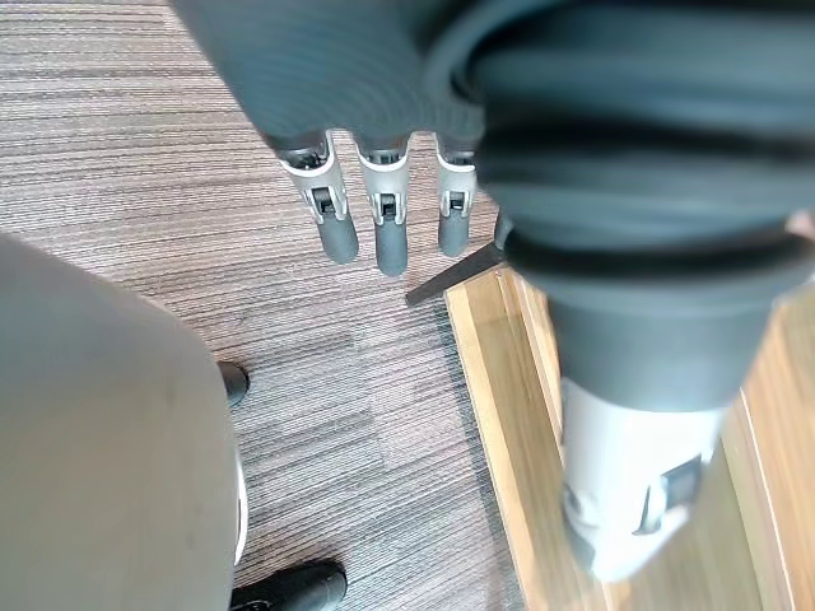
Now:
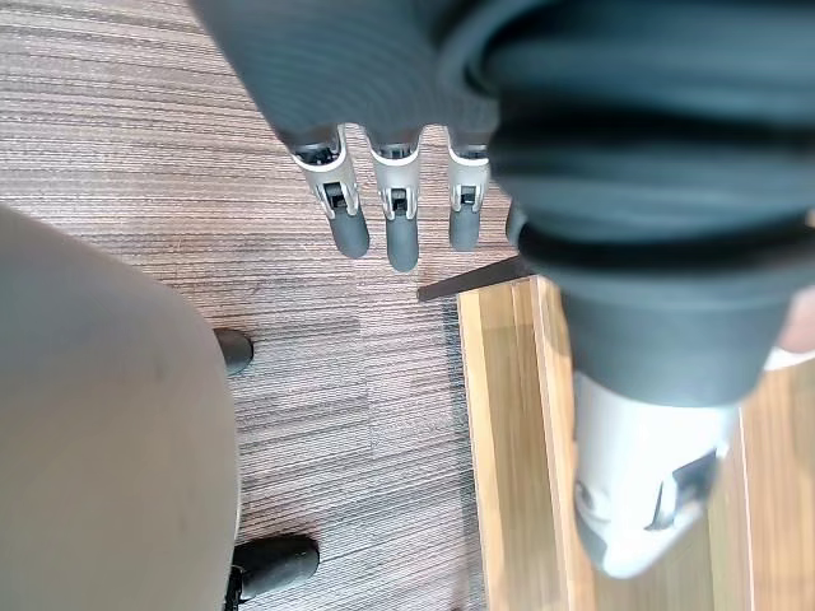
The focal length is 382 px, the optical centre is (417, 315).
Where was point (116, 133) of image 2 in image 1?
[82, 185]
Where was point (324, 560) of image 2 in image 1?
[352, 582]
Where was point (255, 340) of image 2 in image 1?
[249, 369]
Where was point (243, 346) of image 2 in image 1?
[239, 377]
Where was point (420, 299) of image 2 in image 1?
[410, 304]
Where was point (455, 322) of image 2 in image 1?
[447, 322]
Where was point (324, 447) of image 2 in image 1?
[334, 467]
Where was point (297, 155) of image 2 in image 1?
moved
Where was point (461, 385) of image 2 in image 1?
[463, 383]
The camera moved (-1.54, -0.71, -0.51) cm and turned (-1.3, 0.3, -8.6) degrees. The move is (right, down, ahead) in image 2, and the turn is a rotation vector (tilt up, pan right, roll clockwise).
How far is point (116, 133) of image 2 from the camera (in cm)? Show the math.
Same point in image 1: (82, 185)
Lens distortion: small
Corrected for the turn = (82, 185) rotated by (1.3, -0.3, 8.6) degrees = (99, 125)
Disparity in x = 99 − 116 = -17 px
Pixels from centre = 99 − 417 = -318 px
Depth = (focal length × move right − pixels from centre × move ahead) ÷ disparity = (382 × (-1.54) − (-318) × (-0.51)) ÷ (-17) = (-588.28 − 162.18) ÷ (-17) = -750.46 ÷ (-17) = 44.1 cm
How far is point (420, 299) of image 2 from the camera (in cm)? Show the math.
Same point in image 1: (410, 304)
Lens distortion: small
Corrected for the turn = (410, 304) rotated by (1.3, -0.3, 8.6) degrees = (410, 294)
Disparity in x = 410 − 420 = -10 px
Pixels from centre = 410 − 417 = -7 px
Depth = (focal length × move right − pixels from centre × move ahead) ÷ disparity = (382 × (-1.54) − (-7) × (-0.51)) ÷ (-10) = (-588.28 − 3.57) ÷ (-10) = -591.85 ÷ (-10) = 59.2 cm
